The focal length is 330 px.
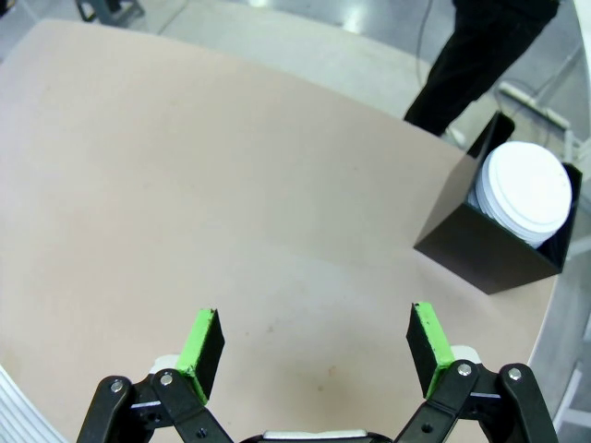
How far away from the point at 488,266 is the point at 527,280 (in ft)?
0.145

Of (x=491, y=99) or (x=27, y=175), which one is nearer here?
(x=27, y=175)

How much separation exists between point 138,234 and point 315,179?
9.00 inches

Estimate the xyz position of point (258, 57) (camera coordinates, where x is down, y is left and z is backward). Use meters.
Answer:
(-0.890, 0.197, -1.589)

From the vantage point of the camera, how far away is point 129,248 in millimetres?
381

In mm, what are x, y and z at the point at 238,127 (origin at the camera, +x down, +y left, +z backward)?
(-132, 75, -422)

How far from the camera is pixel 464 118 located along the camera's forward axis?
145.3 cm

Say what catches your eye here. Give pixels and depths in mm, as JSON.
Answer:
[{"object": "black square box", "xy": [467, 243], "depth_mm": 280}]

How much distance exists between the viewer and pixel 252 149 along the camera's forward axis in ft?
1.350

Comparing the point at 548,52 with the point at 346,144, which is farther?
the point at 548,52

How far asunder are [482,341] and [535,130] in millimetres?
1673

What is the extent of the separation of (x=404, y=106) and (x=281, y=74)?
47.27 inches

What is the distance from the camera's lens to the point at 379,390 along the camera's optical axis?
0.324 meters

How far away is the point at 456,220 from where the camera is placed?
25.8cm

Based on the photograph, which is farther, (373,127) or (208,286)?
(373,127)

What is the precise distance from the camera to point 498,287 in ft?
1.029

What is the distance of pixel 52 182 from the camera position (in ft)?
1.369

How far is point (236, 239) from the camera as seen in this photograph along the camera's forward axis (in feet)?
1.243
